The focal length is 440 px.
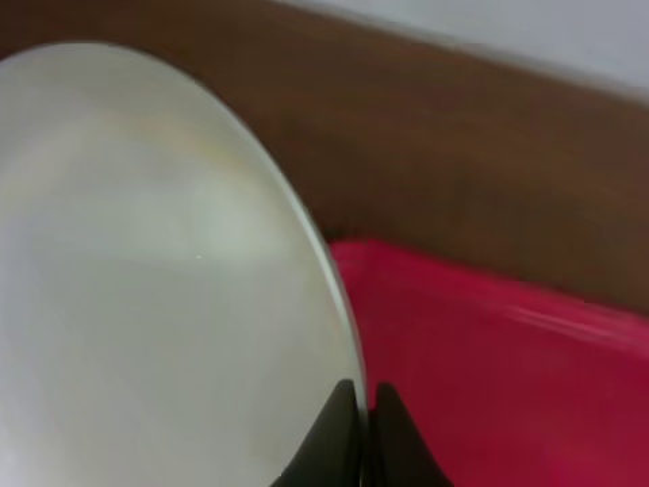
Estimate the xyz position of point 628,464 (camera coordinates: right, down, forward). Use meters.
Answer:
(0.181, 0.132, 0.244)

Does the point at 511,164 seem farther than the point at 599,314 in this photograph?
Yes

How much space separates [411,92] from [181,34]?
0.217m

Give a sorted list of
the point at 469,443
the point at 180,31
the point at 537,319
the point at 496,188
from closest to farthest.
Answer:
the point at 469,443
the point at 537,319
the point at 496,188
the point at 180,31

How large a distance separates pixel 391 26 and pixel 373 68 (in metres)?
0.066

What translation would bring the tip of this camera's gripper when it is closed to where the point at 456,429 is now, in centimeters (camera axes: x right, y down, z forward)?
(7.0, 7.5, 15.8)

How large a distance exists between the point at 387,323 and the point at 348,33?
29.4cm

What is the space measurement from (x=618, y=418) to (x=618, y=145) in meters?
0.242

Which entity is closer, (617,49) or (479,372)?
(479,372)

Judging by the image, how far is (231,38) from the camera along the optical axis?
16.22 inches

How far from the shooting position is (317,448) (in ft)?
0.211

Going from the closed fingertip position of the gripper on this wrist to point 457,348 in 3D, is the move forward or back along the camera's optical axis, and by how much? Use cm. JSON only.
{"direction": "forward", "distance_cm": 18.2}

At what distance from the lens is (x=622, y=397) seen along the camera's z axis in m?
0.263

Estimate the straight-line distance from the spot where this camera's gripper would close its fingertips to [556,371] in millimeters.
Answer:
231

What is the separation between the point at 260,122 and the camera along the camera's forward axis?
0.364m

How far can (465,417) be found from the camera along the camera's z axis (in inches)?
10.08

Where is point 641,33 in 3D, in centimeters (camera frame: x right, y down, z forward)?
(27.9, -18.5, 35.8)

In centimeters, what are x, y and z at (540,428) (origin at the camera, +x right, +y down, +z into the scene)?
(13.1, 11.2, 25.4)

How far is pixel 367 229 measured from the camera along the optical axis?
12.57 inches

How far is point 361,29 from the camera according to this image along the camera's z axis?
0.429 m

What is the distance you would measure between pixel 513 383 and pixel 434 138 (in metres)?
0.204

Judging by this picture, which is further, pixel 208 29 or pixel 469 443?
pixel 208 29

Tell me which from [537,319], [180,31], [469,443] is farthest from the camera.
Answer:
[180,31]

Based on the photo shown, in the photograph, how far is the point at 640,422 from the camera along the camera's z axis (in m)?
0.255

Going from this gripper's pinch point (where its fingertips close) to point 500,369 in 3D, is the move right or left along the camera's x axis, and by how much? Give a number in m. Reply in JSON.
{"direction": "right", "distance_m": 0.104}

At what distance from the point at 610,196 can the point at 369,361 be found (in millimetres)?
247

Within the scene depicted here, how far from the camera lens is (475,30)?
0.407 m
